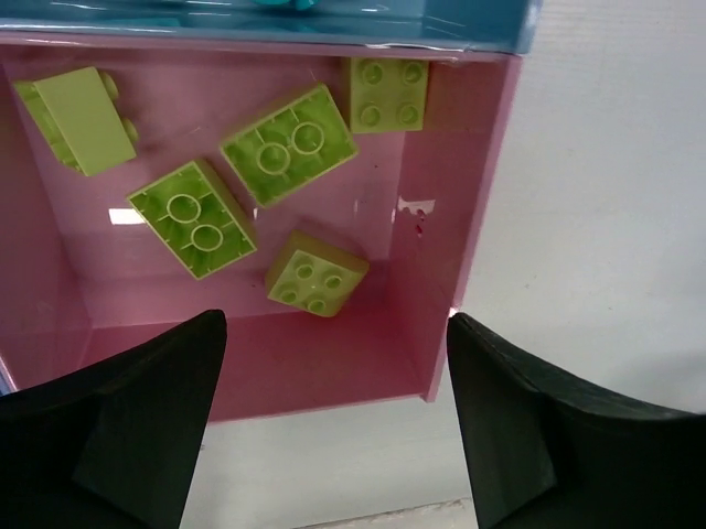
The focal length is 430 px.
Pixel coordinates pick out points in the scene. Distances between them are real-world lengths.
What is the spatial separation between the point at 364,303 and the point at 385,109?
11.4cm

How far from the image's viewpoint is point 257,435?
0.995 feet

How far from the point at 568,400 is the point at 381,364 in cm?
14.5

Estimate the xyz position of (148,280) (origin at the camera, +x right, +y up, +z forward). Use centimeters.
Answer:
(-9.9, -0.4, 21.2)

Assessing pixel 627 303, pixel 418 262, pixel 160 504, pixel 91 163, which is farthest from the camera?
pixel 627 303

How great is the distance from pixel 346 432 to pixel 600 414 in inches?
11.11

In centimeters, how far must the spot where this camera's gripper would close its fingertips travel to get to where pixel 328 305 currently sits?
7.6

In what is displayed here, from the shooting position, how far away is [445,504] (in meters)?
0.422

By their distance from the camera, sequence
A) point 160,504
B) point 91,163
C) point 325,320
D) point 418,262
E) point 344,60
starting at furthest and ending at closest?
point 325,320 > point 418,262 > point 344,60 > point 91,163 > point 160,504

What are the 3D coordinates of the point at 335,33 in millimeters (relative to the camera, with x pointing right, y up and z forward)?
(-3, 61, 111)

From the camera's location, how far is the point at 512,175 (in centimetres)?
22.7

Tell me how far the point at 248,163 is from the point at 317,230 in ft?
0.188

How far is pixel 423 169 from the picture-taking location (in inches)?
7.15

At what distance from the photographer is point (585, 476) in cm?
6.1

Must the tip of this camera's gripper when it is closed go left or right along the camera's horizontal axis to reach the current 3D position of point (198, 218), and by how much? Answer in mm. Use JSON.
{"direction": "left", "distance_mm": 57}

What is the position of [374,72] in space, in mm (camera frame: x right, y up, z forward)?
(10, 74, 160)

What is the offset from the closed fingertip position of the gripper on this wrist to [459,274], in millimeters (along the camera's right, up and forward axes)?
(46, 16, 9)

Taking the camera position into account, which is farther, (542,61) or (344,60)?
(542,61)

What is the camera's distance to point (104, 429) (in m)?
0.077

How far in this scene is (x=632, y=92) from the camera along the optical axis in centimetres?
21.4

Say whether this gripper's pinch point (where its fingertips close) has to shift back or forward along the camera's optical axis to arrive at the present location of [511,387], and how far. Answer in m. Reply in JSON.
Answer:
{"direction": "back", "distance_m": 0.061}

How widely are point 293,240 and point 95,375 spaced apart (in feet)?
0.410

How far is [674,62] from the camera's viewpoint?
210 millimetres

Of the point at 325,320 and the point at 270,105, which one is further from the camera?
the point at 325,320

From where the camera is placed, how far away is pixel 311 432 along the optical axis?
31.4 cm

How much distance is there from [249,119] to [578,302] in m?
0.246

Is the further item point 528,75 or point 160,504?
point 528,75
